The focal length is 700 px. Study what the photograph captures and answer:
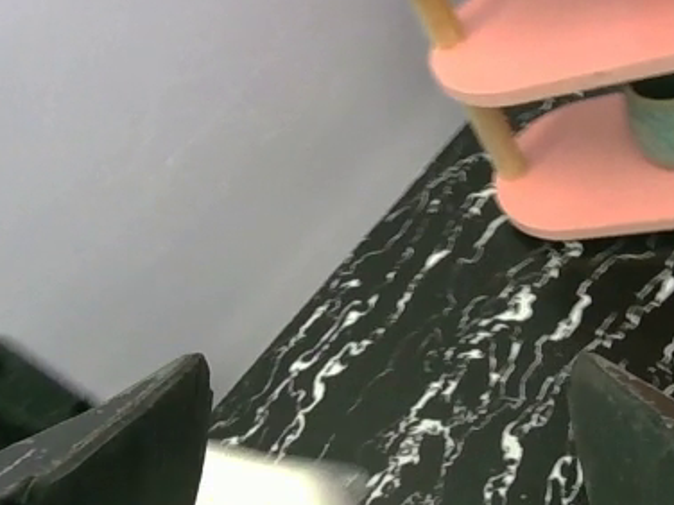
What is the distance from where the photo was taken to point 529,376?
0.590m

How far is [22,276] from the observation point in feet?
2.189

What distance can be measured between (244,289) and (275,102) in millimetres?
209

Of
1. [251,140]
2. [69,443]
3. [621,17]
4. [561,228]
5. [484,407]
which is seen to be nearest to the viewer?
[69,443]

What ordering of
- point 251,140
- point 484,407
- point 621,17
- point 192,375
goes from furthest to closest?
point 251,140 → point 484,407 → point 621,17 → point 192,375

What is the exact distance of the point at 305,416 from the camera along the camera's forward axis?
2.284 ft

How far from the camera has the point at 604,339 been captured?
1.885 ft

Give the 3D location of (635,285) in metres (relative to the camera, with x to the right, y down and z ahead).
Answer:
(0.260, 0.029, 0.591)

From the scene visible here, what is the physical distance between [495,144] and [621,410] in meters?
0.597

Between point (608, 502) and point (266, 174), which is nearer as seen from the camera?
point (608, 502)

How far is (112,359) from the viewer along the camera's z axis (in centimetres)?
74.1

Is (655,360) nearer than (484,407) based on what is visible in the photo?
Yes

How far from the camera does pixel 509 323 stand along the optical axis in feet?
2.092

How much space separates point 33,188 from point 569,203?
1.606 ft

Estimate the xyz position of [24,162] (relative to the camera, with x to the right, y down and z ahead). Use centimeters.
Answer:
(-27.3, -7.9, 63.9)

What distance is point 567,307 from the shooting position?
2.015 feet

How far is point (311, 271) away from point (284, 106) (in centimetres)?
19.1

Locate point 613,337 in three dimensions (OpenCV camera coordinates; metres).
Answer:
(0.233, 0.072, 0.572)

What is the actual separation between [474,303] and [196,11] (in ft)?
1.257

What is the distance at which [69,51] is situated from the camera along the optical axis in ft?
2.069

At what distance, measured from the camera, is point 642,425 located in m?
0.101

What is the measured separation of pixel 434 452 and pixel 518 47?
344mm
